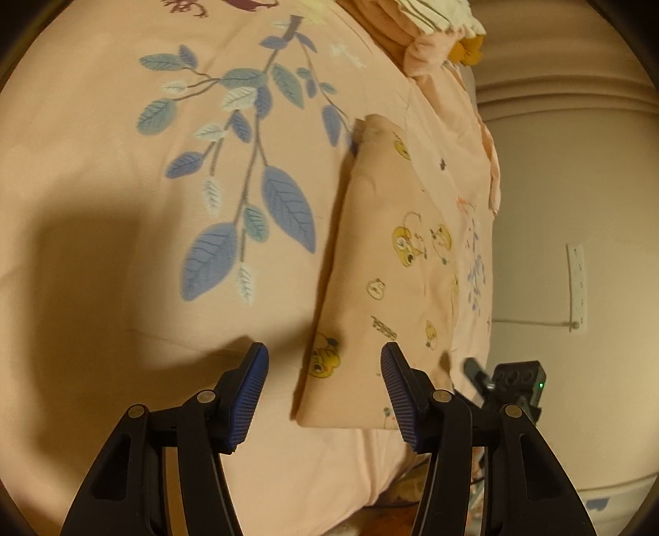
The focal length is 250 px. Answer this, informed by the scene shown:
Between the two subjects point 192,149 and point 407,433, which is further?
point 192,149

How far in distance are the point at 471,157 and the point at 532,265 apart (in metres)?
0.732

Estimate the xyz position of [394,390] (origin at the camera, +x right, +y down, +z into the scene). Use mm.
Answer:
(27, 44, 96)

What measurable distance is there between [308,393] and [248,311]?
0.193 ft

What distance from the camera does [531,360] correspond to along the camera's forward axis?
816 millimetres

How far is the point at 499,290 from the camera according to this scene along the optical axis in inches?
38.89

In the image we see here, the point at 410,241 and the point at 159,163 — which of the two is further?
the point at 410,241

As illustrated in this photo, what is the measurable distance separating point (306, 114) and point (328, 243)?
97mm

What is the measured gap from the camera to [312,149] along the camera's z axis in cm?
15.7

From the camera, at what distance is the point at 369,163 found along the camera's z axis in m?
0.172

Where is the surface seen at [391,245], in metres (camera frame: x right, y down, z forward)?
(0.043, -0.025, 0.170)

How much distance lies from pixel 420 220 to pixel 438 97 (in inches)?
15.81

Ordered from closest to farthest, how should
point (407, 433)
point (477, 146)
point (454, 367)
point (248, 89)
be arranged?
point (407, 433) < point (248, 89) < point (454, 367) < point (477, 146)

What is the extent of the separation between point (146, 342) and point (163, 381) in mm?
19

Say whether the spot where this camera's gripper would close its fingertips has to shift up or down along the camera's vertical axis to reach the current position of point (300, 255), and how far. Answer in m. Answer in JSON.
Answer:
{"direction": "up", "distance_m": 0.050}

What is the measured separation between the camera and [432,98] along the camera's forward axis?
1.265ft

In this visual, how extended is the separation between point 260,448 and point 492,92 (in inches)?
66.37

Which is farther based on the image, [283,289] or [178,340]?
[283,289]

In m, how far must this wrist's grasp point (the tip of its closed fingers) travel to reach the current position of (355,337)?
0.023

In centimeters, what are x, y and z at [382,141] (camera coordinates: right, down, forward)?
(4.4, -11.4, 17.9)

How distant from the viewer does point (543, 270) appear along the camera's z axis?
853 mm

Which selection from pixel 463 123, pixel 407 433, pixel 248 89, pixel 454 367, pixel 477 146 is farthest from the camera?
pixel 477 146

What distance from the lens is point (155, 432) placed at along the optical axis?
0.189 feet

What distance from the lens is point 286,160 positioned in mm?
141

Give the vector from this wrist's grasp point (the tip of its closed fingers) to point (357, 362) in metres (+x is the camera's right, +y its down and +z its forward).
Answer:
(0.018, 0.013, 0.017)

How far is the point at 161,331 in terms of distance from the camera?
0.293ft

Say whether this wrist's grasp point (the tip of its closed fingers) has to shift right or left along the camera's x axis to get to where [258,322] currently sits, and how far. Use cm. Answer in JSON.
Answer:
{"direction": "left", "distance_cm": 3.5}
